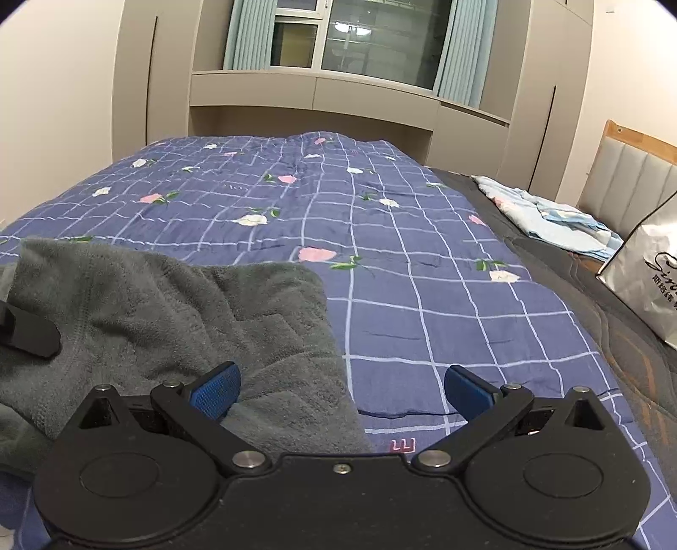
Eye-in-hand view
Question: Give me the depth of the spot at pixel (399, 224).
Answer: 1.6 feet

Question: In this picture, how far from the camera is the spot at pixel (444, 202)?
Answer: 2.0 feet

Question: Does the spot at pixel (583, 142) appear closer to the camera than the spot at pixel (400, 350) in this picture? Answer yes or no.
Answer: no

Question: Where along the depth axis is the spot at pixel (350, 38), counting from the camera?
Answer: 5.9 feet

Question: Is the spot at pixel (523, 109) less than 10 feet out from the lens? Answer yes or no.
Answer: yes

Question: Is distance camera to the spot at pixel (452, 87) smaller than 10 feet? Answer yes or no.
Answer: yes

